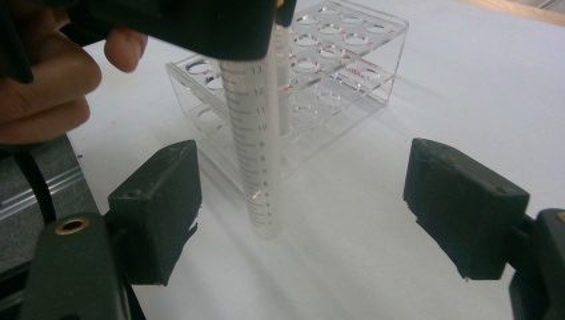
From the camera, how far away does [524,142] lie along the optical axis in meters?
0.220

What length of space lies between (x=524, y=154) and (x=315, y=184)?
0.515ft

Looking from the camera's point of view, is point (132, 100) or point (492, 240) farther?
point (132, 100)

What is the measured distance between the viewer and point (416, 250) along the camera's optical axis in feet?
0.554

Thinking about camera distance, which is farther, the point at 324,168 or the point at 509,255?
the point at 324,168

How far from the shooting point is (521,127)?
0.231 meters

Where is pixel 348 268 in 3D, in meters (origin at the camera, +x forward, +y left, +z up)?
(0.164, -0.038, -0.062)

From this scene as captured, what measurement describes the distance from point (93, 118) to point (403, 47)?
32.5 cm

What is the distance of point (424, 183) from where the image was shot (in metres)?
0.089

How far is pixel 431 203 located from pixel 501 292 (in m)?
0.110

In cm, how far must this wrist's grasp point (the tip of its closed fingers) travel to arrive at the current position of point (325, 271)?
7.8

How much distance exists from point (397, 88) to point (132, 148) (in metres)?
0.244

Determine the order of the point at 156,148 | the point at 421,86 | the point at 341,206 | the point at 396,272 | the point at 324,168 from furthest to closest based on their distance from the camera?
1. the point at 421,86
2. the point at 156,148
3. the point at 324,168
4. the point at 341,206
5. the point at 396,272

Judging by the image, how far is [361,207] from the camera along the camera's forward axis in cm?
19.1

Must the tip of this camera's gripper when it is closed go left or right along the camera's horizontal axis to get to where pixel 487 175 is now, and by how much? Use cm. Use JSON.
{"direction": "right", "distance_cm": 4.3}

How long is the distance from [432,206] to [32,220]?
129.0cm

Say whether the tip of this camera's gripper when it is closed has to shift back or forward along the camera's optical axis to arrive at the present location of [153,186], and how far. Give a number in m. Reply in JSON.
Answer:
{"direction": "back", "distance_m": 0.038}

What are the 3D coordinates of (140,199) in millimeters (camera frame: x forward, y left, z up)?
(69, 34, -9)

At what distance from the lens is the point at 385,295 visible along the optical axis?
0.503 ft

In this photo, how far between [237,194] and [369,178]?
0.309ft

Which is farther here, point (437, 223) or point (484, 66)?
point (484, 66)

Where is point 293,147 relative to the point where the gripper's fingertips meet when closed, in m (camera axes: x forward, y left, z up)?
(0.115, 0.000, 0.016)

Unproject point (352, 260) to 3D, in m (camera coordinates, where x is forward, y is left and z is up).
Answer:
(0.167, -0.041, -0.058)

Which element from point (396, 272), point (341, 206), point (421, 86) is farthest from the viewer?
point (421, 86)

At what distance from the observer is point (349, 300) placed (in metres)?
0.153

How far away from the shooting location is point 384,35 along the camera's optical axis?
0.204 m

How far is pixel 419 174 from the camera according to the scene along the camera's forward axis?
0.297 ft
